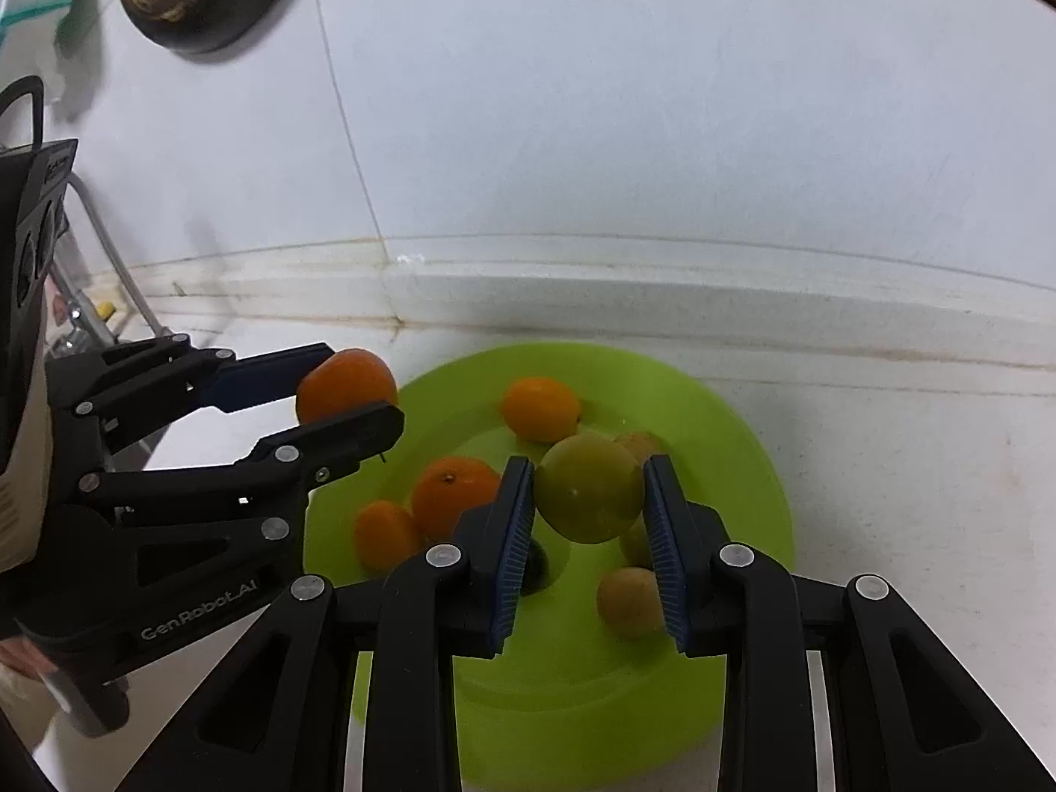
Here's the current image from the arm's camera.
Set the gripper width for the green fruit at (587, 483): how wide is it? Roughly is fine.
The span of the green fruit at (587, 483) from edge to edge is 3 centimeters.
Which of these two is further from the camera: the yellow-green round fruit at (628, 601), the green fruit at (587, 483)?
Measured from the camera, the farther of the yellow-green round fruit at (628, 601) and the green fruit at (587, 483) is the yellow-green round fruit.
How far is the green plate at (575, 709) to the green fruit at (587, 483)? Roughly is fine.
The actual distance between the green plate at (575, 709) and the green fruit at (587, 483) is close to 10 centimeters.
